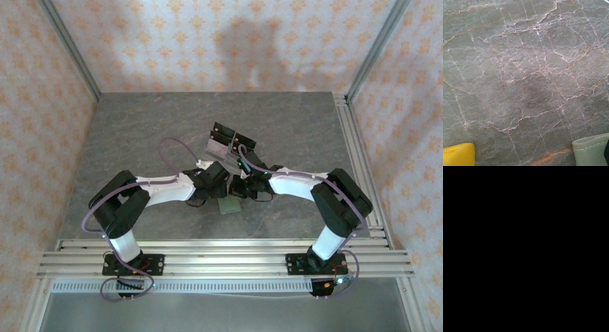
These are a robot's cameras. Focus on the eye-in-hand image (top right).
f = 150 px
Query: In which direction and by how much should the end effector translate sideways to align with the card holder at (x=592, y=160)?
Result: Approximately 3.2 centimetres right.
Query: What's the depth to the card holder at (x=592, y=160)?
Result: Somewhere near 9.2 centimetres.
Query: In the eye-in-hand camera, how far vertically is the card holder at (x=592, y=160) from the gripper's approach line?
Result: Looks like 0.6 centimetres down.
